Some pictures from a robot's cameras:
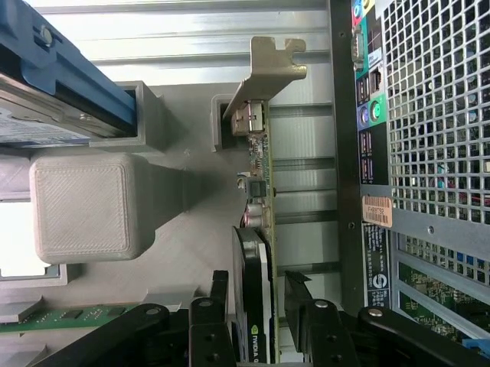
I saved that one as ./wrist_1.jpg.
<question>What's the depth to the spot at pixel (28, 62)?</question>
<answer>0.080 meters from the camera.</answer>
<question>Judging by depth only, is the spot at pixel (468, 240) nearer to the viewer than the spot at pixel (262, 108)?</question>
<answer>yes</answer>
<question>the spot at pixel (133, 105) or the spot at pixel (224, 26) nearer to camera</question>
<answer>The closer one is the spot at pixel (133, 105).</answer>
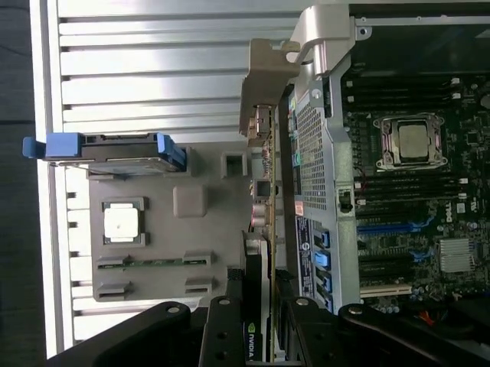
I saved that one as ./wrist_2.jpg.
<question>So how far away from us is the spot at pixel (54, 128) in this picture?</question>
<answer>Looks like 0.406 meters.</answer>
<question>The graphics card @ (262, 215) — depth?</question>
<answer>It's 0.157 meters away.</answer>
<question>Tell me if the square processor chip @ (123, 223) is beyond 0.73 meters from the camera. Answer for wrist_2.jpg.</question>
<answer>no</answer>
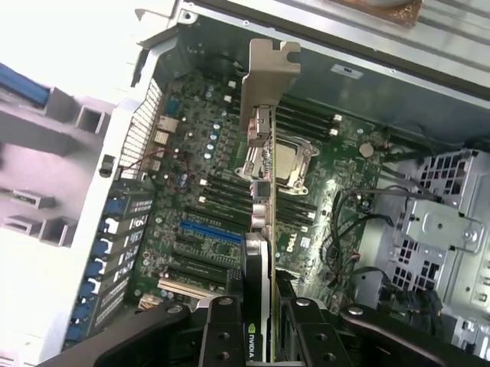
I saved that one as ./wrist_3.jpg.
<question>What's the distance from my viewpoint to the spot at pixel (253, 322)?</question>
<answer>I'd say 0.133 meters.</answer>
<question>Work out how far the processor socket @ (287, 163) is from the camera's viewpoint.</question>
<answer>I'd say 0.405 meters.</answer>
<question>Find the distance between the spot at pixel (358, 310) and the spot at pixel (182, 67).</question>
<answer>My estimate is 0.316 meters.</answer>
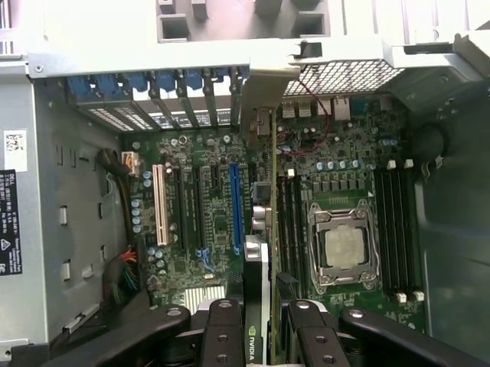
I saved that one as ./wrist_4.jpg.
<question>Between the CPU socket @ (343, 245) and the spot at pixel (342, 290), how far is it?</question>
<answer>That's roughly 0.053 meters.</answer>
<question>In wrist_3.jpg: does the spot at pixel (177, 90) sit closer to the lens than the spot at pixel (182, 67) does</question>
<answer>no</answer>
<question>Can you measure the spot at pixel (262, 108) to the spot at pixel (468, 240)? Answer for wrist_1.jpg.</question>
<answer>Straight line: 0.101 meters.</answer>
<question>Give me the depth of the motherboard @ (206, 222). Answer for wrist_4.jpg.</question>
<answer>I'd say 0.334 meters.</answer>
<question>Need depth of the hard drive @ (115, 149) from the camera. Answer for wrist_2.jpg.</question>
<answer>It's roughly 0.258 meters from the lens.</answer>
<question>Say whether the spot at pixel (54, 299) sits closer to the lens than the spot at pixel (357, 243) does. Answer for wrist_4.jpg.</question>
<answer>yes</answer>
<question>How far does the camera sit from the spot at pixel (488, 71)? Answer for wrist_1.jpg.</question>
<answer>It's 0.102 meters away.</answer>
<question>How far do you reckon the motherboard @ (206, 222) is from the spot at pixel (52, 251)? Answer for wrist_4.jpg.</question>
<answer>I get 0.162 meters.</answer>
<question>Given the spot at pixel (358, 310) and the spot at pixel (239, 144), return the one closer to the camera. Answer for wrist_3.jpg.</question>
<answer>That's the spot at pixel (358, 310).</answer>
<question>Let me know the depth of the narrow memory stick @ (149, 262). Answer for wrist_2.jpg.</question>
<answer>The narrow memory stick @ (149, 262) sits about 0.389 meters away.</answer>
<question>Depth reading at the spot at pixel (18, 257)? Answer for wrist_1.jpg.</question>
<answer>Maybe 0.196 meters.</answer>
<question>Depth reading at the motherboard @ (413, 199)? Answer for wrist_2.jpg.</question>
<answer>It's roughly 0.408 meters from the lens.</answer>
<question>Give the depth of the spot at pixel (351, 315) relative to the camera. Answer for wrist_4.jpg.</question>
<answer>It's 0.097 meters away.</answer>
